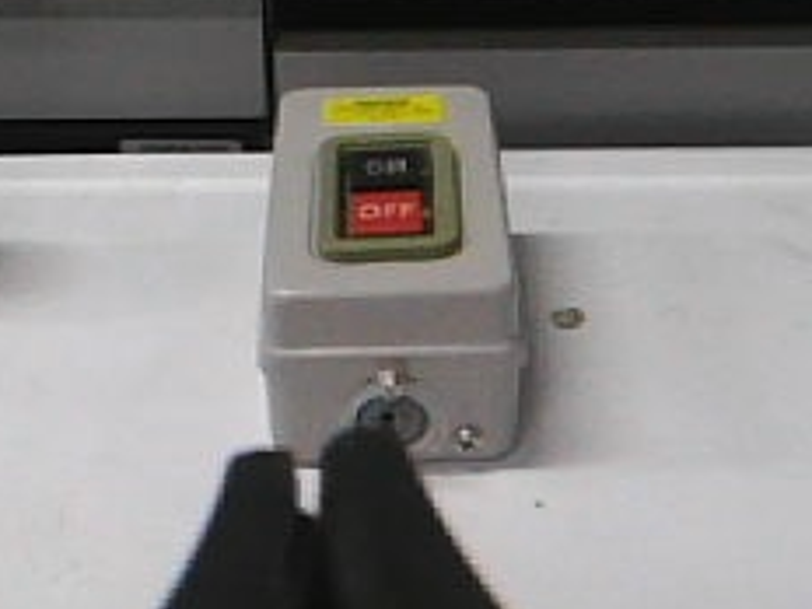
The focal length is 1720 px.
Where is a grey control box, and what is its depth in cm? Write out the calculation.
Pixel: (393, 285)
Edges: (264, 274), (516, 274)
Apparent size = 516 - 264 = 252 px
Actual size ~ 5.6 cm
Distance = focal length * actual size / apparent size = 1720 * 5.6 / 252 = 38.2 cm
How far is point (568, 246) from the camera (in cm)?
47.9
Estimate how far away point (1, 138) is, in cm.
54.8
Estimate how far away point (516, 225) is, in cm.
49.1
